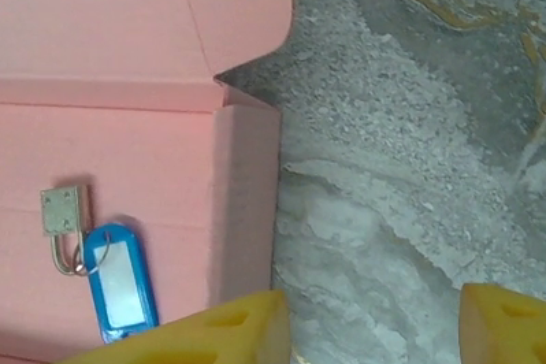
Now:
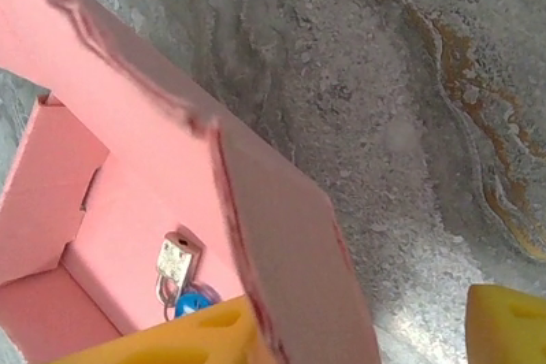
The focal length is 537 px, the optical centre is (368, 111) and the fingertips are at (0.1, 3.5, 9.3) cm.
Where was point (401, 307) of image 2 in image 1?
[342, 128]
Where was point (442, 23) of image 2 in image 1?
out of view
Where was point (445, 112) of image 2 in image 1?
out of view
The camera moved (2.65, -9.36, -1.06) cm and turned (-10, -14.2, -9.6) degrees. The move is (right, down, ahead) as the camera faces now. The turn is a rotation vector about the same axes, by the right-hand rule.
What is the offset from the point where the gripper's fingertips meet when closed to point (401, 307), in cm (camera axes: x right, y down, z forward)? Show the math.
In image 1: (342, 128)
Lens distortion: small
Corrected for the turn = (342, 128) rotated by (10, 14.2, 9.6) degrees = (482, 40)
Shift in y = 40 − 307 = -267 px
Pixels from centre = 40 − 111 = -71 px
Depth = (focal length × move down − pixels from centre × move ahead) / shift = (537 × (-9.36) − (-71) × (-1.06)) / (-267) = (-5026.32 − 75.26) / (-267) = -5101.58 / (-267) = 19.1 cm
Right of the camera = (x − centre x) × depth / focal length = (401 − 368) × 19.1 / 537 = 1.2 cm
Down from the camera = (y − centre y) × depth / focal length = (307 − 111) × 19.1 / 537 = 7.0 cm
From the fingertips = (right, down, depth) − fingertips = (1.2, 7.0, 19.1) − (0.1, 3.5, 9.3) = (1.1, 3.5, 9.8) cm
Would the fingertips close on that exact spot? no
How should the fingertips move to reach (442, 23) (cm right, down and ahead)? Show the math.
In image 1: out of view, so can't triangulate
Depth by eye ≈ 17.7 cm
Right of the camera = (x − centre x) × depth / focal length = (442 − 368) × 17.7 / 537 = 2.4 cm
Down from the camera = (y − centre y) × depth / focal length = (23 − 111) × 17.7 / 537 = -2.9 cm
From the fingertips = (right, down, depth) − fingertips = (2.4, -2.9, 17.7) − (0.1, 3.5, 9.3) = (2.3, -6.4, 8.4) cm
Would the fingertips close on that exact spot? no
